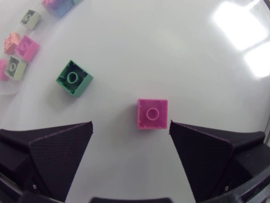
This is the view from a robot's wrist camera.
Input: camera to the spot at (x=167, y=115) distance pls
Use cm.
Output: 15.4 cm
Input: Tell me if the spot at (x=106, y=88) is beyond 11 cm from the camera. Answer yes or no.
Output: yes
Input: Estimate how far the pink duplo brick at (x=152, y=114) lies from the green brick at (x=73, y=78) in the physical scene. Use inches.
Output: 3.9 in
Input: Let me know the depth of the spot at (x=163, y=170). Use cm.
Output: 15.2 cm
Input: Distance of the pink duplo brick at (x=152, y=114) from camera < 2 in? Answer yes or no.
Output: no
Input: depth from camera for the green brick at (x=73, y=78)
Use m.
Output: 0.135 m
